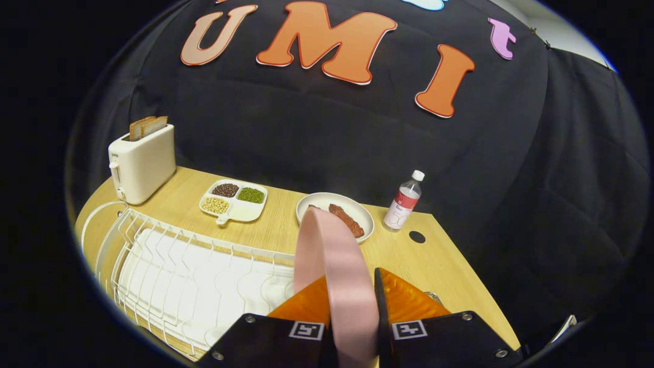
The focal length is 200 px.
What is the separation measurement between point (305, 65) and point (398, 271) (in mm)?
643

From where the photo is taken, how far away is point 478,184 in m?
0.621

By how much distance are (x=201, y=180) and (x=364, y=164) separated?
1.705 ft

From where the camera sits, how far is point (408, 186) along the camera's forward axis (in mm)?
460

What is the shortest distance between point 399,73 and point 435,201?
21.43 inches

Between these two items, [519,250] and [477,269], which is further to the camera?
[477,269]

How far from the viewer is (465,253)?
76.3cm

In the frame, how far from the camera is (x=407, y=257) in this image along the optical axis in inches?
16.41

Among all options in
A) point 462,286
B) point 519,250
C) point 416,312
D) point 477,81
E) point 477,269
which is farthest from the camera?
point 477,269

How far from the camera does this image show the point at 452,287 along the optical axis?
32.4 centimetres

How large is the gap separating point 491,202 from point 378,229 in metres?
0.558

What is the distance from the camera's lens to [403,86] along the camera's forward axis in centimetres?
49.4

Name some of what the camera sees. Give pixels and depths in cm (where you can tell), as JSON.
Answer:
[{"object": "light wooden table", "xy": [437, 260], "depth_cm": 41.2}, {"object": "white three-compartment tray", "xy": [234, 200], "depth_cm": 46.8}, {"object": "white toaster", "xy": [142, 164]}, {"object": "white cap", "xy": [418, 175], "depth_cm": 44.5}, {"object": "white wire dish rack", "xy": [192, 278]}, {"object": "plate", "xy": [334, 278], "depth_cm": 9.8}]

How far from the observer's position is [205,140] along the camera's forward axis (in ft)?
1.935

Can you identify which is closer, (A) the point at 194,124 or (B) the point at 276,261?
(B) the point at 276,261

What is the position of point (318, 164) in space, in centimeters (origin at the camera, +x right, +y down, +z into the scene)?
(-2.9, -7.2, 62.9)

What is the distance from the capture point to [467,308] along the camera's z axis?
0.853 ft

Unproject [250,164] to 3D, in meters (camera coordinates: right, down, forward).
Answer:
(-0.256, -0.076, 0.634)
